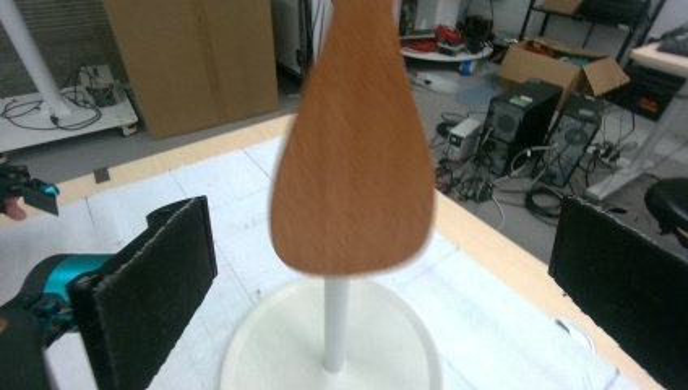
Estimate depth: the spot at pixel 67,119. Answer in m. Round it. Leave out the unit.
1.8
Estimate depth: the spot at pixel 443,148. Answer in m. Round it. Leave out the unit.
1.9
Estimate depth: the spot at pixel 43,129. Answer in m. Round it. Leave out the unit.
1.7
Estimate depth: the spot at pixel 437,239. Answer in m. Round it. Leave out the unit.
0.5
Estimate depth: the spot at pixel 596,46. Answer in m. Round it. Leave out the unit.
2.6
Estimate depth: the spot at pixel 169,116. Answer in m. Round it. Leave out the unit.
1.8
